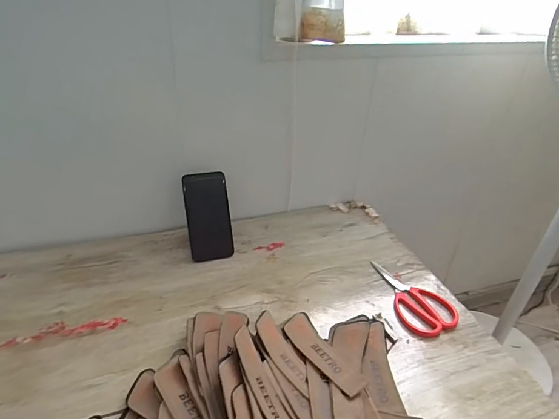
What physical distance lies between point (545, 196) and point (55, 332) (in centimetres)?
133.4

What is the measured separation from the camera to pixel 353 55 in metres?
0.80

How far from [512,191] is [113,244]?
46.67 inches

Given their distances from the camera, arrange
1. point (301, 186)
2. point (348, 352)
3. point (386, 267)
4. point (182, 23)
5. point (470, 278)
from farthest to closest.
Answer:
point (470, 278)
point (301, 186)
point (386, 267)
point (182, 23)
point (348, 352)

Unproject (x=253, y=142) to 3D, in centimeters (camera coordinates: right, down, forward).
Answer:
(-5.3, -13.8, 78.4)

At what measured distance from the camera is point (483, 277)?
1.32m

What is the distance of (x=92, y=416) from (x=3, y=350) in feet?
0.65

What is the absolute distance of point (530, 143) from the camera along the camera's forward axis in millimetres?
1107

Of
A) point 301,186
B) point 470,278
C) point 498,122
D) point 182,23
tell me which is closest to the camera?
point 182,23

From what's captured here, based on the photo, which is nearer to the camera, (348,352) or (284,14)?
(348,352)

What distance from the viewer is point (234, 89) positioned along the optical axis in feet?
2.38

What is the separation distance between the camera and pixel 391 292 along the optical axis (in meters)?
0.69

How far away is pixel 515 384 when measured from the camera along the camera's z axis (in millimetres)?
545

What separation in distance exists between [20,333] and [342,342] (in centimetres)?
48.9

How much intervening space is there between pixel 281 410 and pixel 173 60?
570mm

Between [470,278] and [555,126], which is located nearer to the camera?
[555,126]

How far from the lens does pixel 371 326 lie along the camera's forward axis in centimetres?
59.3

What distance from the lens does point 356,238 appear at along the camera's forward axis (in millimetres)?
824

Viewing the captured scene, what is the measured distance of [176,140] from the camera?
0.74 meters

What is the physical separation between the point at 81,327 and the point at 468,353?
1.985 feet

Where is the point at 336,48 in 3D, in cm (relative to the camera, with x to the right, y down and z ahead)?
(11.8, -33.6, 79.0)

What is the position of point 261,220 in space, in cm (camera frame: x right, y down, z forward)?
(-4.1, 2.4, 86.2)

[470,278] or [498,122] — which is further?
[470,278]
